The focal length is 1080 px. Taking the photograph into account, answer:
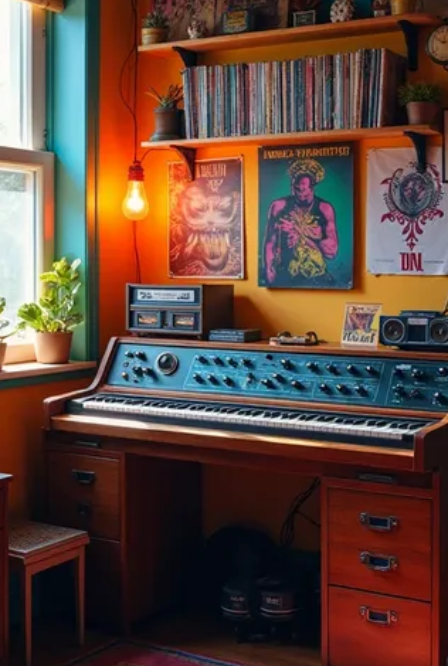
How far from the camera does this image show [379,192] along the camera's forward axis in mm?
4101

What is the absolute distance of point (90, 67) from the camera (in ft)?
14.4

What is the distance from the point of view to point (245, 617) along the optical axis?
388 centimetres

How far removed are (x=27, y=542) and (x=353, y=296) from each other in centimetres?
154

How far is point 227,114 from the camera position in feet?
13.9

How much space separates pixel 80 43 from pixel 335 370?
1.72m

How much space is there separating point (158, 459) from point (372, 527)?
102 centimetres

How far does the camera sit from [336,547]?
11.4 feet

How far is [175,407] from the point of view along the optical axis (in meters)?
3.82

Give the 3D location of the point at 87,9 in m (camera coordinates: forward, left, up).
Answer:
(4.36, 0.55, 1.30)

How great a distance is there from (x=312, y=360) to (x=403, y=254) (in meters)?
0.58

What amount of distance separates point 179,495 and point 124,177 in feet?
4.51

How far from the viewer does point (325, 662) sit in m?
3.51

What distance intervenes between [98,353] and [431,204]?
4.86 ft

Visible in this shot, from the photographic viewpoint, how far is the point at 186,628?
4.04 m

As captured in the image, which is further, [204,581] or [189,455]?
[204,581]

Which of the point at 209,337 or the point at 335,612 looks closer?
the point at 335,612

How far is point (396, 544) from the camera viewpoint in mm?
3371

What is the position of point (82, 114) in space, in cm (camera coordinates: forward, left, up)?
(436, 57, 88)

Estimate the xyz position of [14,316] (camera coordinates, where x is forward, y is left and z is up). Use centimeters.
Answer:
(432, 84, 7)
